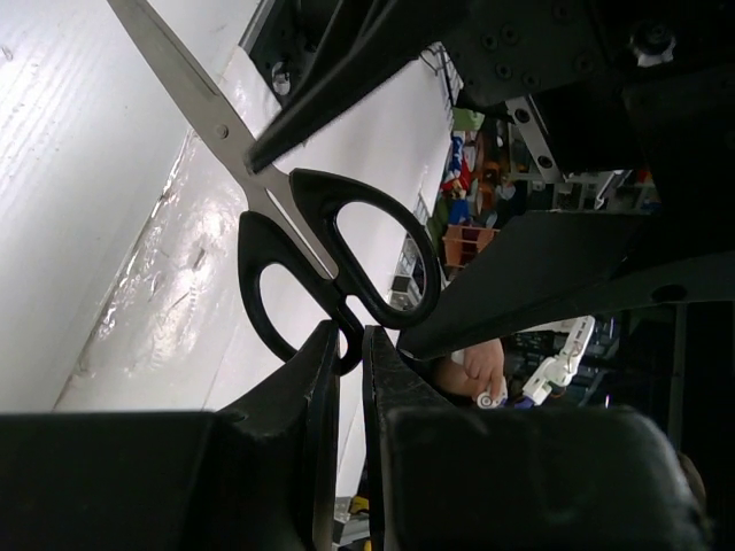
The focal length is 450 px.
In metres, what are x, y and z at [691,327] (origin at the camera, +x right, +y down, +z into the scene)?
(2.937, 0.418, 4.066)

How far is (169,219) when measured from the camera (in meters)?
0.33

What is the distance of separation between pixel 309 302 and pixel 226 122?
1.315ft

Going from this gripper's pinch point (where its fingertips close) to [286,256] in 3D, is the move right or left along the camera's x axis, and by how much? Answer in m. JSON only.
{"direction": "left", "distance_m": 0.020}

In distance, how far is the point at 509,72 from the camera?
0.14m

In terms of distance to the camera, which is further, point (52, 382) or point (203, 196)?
point (203, 196)

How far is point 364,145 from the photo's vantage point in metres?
0.62

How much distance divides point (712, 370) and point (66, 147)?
479.3 cm

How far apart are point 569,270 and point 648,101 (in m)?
0.05

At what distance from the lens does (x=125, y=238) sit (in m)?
0.30

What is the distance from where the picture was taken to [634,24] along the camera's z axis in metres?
0.12

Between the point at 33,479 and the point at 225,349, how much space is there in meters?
0.40

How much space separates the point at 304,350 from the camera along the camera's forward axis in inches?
4.45

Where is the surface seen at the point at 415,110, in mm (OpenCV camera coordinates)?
(78, -303, 793)

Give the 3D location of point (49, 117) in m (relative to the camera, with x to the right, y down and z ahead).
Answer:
(-0.178, -0.091, 0.246)

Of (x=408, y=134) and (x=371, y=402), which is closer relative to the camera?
(x=371, y=402)

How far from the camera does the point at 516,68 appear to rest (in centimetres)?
13.5

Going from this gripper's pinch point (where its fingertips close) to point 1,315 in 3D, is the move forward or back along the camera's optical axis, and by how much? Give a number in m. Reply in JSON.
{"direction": "forward", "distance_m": 0.088}

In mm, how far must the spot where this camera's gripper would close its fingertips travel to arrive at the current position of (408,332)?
19

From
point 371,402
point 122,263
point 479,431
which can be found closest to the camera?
point 479,431

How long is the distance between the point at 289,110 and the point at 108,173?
230 millimetres

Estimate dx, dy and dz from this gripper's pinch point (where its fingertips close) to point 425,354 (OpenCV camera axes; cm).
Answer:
(2.4, 0.7, -0.3)

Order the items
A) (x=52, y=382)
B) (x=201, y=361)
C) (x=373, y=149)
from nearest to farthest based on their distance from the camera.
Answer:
(x=52, y=382) < (x=201, y=361) < (x=373, y=149)

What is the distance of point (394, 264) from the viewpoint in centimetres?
79.9

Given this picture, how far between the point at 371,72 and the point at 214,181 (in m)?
0.30

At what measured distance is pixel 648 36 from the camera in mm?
117

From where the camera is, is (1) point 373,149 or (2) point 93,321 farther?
(1) point 373,149
